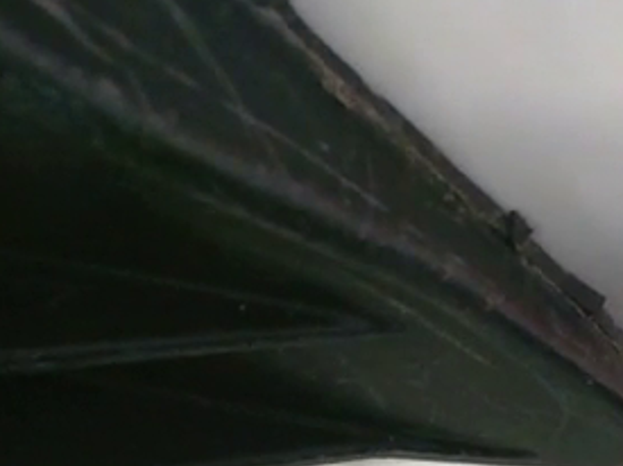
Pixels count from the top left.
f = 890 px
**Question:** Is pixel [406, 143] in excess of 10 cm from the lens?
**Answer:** No

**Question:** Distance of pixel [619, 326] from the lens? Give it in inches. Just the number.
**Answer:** 3.2

